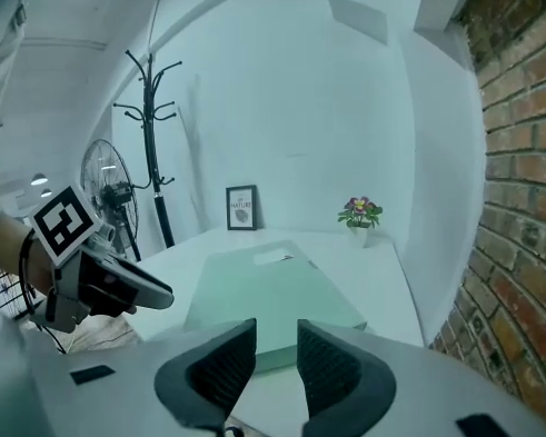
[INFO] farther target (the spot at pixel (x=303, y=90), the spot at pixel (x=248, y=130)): The spot at pixel (x=248, y=130)
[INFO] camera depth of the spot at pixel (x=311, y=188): 64 cm
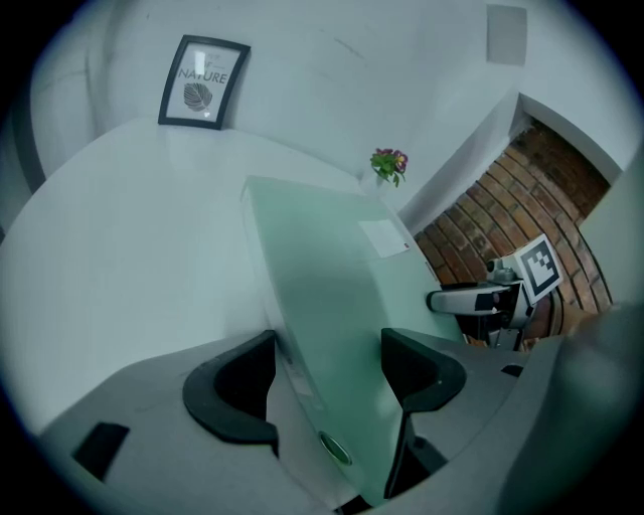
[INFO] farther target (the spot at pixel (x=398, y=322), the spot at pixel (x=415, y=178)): The spot at pixel (x=415, y=178)
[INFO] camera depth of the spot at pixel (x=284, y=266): 9 cm
